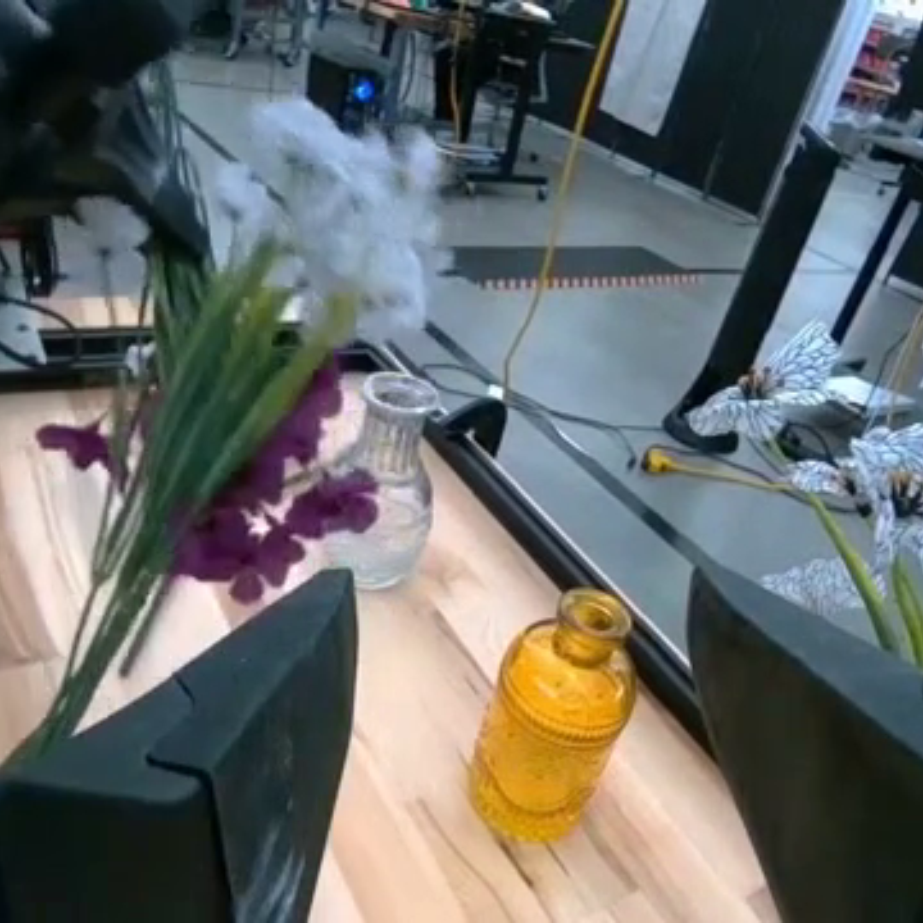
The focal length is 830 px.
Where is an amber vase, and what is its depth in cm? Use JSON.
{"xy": [565, 696], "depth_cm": 38.1}
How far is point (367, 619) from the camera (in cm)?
52.4
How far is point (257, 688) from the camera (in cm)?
7.0
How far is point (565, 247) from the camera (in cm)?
435.5
